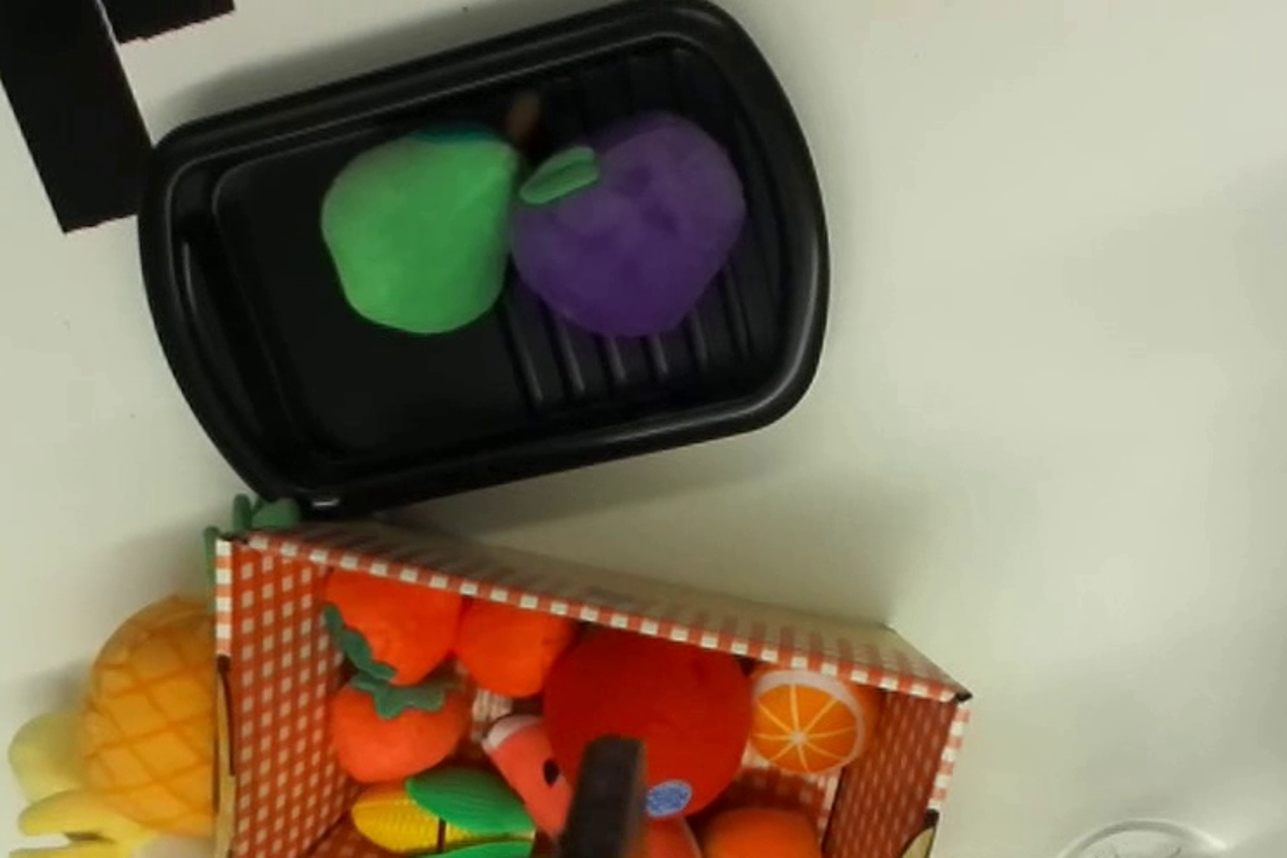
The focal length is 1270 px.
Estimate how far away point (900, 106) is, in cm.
45.9
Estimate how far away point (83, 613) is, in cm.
57.4
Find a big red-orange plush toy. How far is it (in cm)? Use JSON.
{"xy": [651, 691], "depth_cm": 46.9}
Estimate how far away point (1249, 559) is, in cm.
51.3
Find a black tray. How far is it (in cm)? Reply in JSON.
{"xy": [358, 414], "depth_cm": 52.4}
